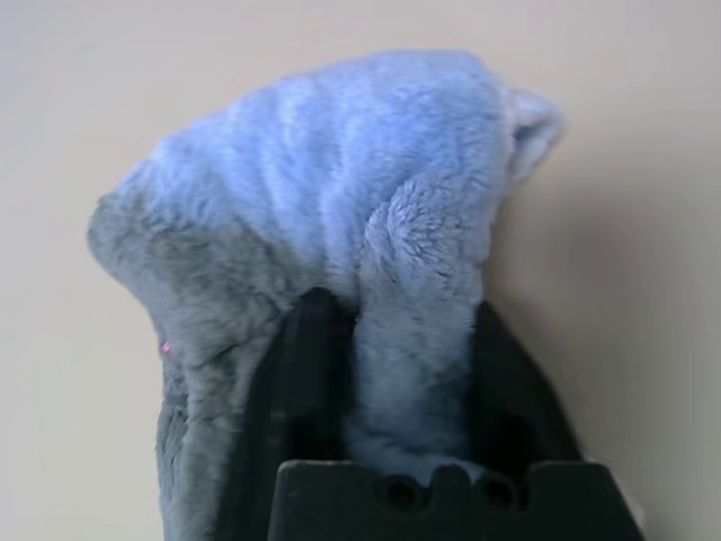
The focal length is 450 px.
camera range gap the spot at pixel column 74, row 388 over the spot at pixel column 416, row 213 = 6 cm
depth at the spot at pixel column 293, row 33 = 17 cm
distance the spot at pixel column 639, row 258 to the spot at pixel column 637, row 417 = 4 cm
